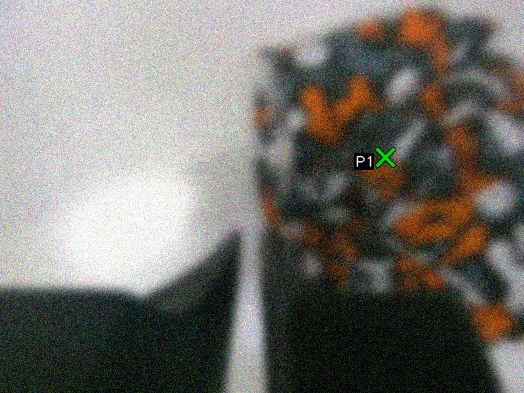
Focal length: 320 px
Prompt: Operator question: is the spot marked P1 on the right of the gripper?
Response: Yes

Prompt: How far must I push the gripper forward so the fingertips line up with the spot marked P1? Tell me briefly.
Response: It's 8.3 centimetres.

